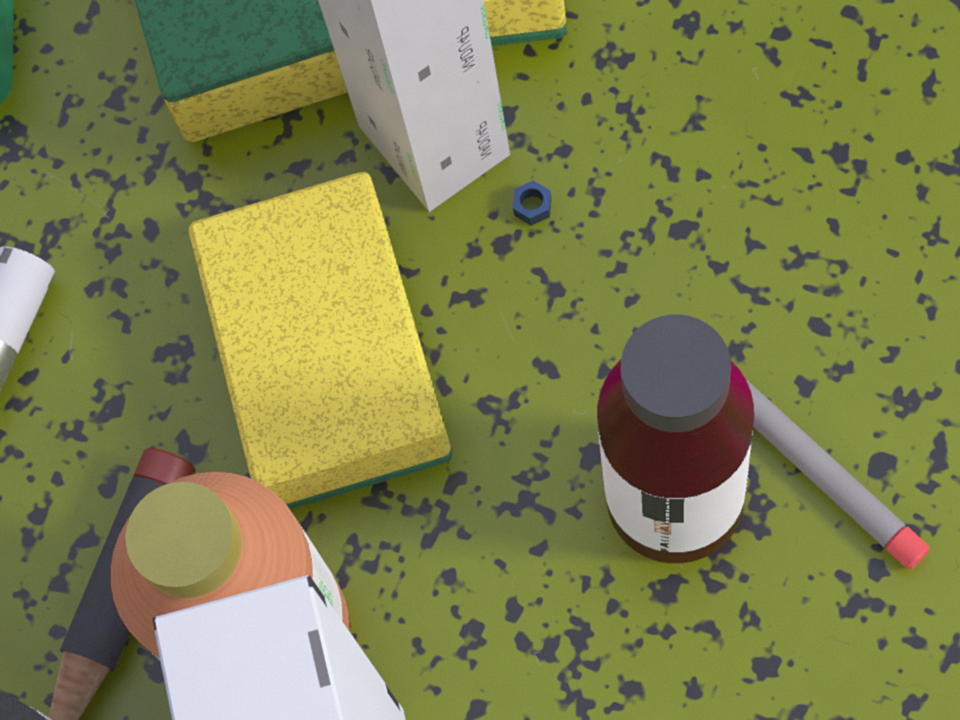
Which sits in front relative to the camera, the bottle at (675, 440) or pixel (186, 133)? the bottle at (675, 440)
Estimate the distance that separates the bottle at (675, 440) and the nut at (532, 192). approximately 171 mm
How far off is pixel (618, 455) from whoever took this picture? approximately 566 mm
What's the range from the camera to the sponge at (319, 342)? approximately 650 mm
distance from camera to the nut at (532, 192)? approximately 694 mm
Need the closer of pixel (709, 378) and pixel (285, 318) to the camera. pixel (709, 378)
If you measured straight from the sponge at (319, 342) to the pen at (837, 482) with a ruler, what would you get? approximately 176 mm
